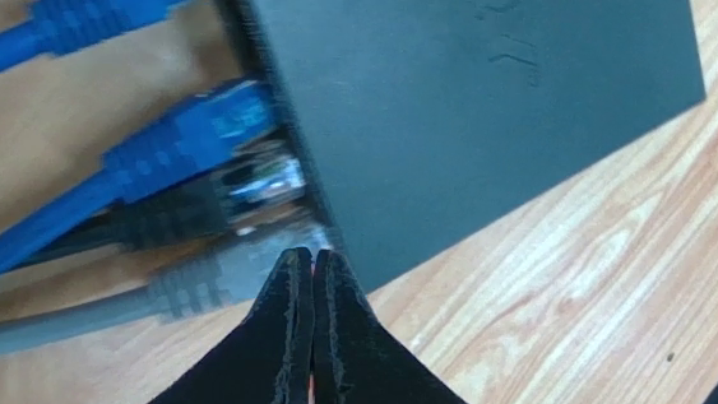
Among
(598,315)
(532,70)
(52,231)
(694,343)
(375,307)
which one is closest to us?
(52,231)

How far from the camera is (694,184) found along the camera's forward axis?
9.61 inches

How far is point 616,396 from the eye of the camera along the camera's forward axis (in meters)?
0.253

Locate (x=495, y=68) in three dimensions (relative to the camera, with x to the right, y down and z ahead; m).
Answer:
(0.028, -0.028, 0.172)

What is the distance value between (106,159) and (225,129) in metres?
0.023

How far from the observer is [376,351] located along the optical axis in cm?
9.9

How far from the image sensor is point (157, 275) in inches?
6.64

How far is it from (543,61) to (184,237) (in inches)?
3.30

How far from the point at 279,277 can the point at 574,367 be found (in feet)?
0.456

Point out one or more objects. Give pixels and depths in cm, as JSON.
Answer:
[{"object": "grey plug", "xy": [228, 272], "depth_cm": 16.9}, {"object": "black plug", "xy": [208, 194], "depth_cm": 16.2}]

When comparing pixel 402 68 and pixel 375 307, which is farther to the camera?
pixel 375 307

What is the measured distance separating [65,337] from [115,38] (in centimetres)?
6.1

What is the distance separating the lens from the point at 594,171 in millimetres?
226

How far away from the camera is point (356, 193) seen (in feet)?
0.543

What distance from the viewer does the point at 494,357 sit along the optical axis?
227 millimetres

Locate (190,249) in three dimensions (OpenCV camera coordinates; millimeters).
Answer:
(-37, 10, 178)

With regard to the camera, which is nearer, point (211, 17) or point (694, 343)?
point (211, 17)

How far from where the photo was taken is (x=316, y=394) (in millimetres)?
86
